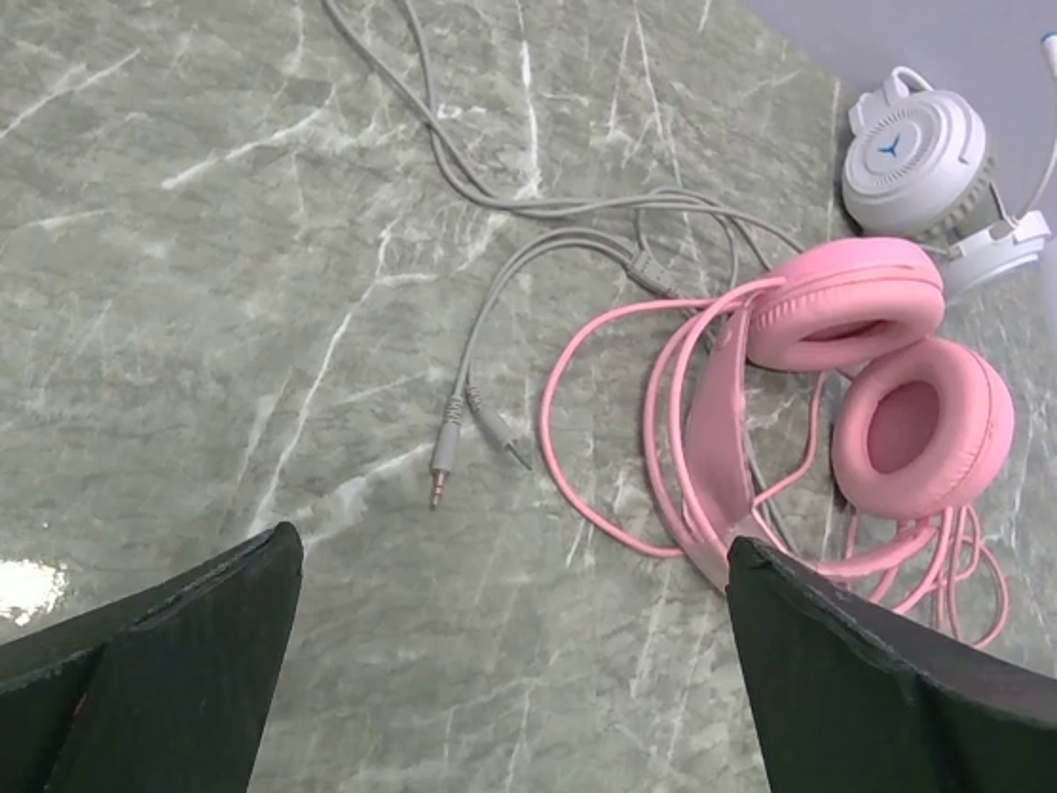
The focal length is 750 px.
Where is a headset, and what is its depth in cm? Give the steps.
Position in the image: (921, 156)
Endpoints: (946, 91), (988, 280)
Size in the image = √((988 - 946)² + (280 - 91)²) = 194 px
True size ≈ 13.3 cm
Distance from the camera = focal length × true size / size in the image = 750 × 13.3 / 194 = 51.4 cm
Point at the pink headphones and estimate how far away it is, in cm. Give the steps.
Position in the image: (921, 437)
Endpoints: (561, 359), (1005, 456)
Size in the image = √((1005 - 561)² + (456 - 359)²) = 454 px
True size ≈ 23.8 cm
Distance from the camera = focal length × true size / size in the image = 750 × 23.8 / 454 = 39.3 cm
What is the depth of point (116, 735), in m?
0.085
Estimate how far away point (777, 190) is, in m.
0.518
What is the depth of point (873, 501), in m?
0.418
